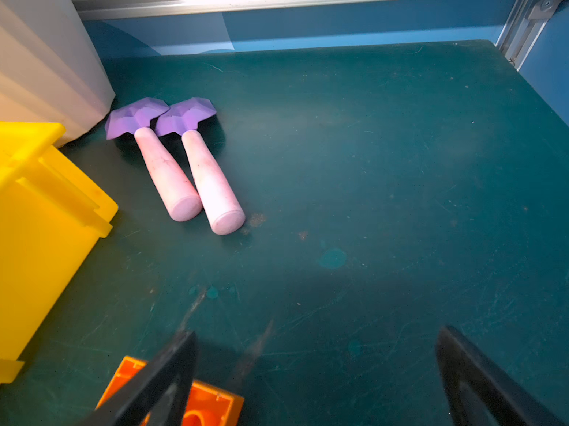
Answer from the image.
What is the fingertip distance to the odd-shaped orange lego at (213, 410), in centimeters? Return JSON. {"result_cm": 6.1}
